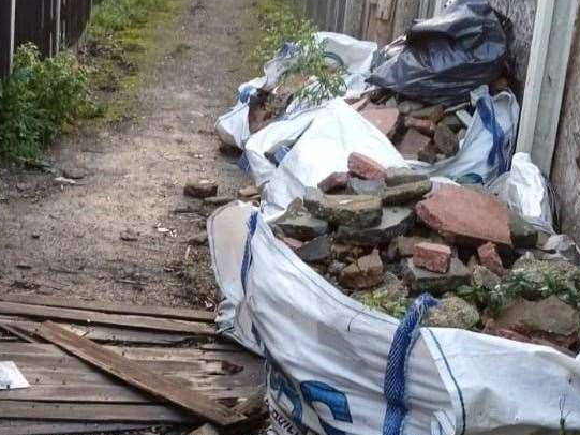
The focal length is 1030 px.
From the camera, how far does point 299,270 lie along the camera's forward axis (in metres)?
3.20

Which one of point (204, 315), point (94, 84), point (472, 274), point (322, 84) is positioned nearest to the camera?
point (472, 274)

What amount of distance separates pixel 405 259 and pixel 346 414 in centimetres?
72

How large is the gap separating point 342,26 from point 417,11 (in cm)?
177

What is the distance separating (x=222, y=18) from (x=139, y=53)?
2.55 metres

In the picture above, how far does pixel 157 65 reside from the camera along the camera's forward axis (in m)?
9.44

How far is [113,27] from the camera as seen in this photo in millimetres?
10378

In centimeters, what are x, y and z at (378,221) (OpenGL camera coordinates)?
(32, -1, -373)

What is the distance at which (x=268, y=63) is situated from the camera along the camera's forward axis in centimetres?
778

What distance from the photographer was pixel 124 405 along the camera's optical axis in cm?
376

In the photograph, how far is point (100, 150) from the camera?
6848 mm

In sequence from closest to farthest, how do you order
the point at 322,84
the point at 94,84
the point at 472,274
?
the point at 472,274 < the point at 322,84 < the point at 94,84

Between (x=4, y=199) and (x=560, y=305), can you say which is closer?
(x=560, y=305)

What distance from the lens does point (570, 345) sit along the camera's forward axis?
3137mm

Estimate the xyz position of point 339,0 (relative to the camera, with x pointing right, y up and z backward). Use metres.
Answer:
(0.44, 1.96, -9.23)

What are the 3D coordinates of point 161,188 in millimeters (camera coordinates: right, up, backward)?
(-787, 180, -6267)

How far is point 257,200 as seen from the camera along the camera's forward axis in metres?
5.87

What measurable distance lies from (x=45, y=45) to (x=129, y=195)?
7.64 ft

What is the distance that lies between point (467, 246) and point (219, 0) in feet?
33.7

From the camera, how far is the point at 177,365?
4.11 metres

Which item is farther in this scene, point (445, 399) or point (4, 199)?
point (4, 199)

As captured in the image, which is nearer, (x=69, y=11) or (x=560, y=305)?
(x=560, y=305)

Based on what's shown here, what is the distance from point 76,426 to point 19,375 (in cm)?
38
